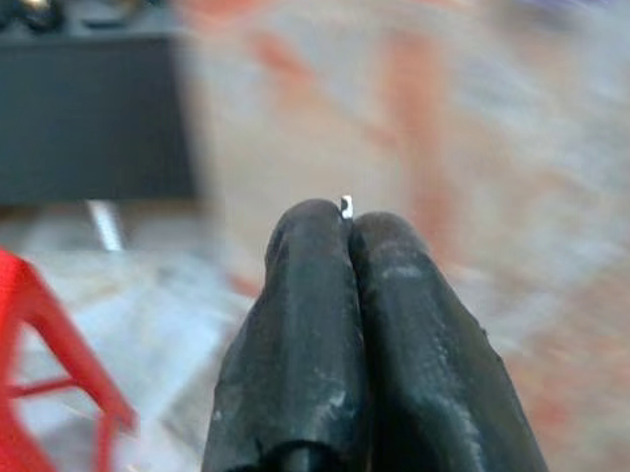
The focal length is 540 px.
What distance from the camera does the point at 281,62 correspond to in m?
0.281

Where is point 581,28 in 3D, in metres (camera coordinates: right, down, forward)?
(0.144, -0.112, 0.283)

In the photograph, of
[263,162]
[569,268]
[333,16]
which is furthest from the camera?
[569,268]

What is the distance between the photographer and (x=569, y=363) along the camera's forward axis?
0.453m

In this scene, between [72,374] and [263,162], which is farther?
[72,374]

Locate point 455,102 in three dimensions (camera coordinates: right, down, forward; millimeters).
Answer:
(81, -77, 303)

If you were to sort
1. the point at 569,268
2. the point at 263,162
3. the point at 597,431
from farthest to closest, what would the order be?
the point at 597,431 → the point at 569,268 → the point at 263,162

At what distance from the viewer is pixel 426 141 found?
0.317 metres

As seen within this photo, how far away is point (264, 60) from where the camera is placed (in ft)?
0.919

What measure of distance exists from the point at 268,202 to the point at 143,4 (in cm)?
89.0

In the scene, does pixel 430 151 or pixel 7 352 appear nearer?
pixel 430 151

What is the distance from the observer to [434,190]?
0.338 metres

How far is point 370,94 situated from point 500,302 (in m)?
0.199

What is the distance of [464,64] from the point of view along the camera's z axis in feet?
0.951

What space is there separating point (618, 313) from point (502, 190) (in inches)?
6.72

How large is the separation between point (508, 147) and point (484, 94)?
4.1cm

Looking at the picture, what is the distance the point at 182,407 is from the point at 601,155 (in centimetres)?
86.4

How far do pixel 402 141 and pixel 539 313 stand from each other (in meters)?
0.194

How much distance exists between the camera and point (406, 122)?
30.8 cm

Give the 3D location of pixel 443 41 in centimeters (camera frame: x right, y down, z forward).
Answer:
(6.9, -10.5, 28.1)

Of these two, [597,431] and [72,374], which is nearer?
[597,431]

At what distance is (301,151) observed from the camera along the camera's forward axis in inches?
12.34

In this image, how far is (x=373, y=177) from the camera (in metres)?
0.328
